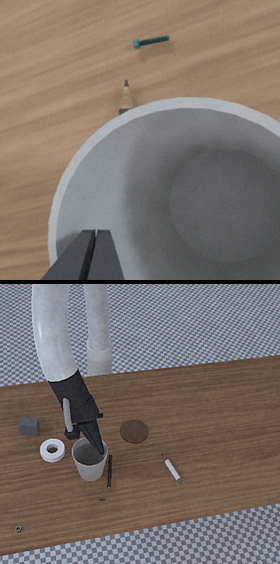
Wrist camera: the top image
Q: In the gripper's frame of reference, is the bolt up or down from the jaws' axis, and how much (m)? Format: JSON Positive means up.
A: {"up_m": 0.071}
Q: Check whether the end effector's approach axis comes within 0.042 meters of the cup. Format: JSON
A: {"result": false}
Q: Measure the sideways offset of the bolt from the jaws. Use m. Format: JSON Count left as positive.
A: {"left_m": -0.023}
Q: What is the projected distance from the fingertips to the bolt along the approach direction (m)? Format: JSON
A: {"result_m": 0.096}
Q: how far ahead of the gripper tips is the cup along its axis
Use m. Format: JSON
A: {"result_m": 0.062}
